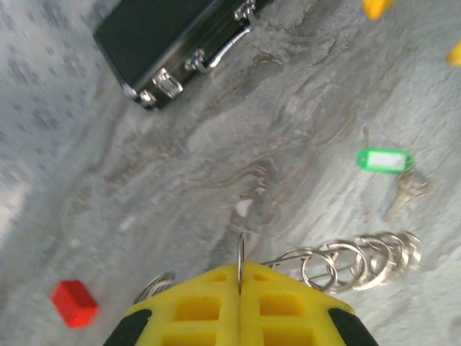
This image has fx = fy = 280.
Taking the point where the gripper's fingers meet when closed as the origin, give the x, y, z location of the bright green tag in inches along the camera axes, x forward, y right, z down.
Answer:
(7.0, 5.3, -1.9)
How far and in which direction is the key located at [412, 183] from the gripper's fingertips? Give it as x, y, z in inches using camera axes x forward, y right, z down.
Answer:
(6.3, 6.3, -1.0)
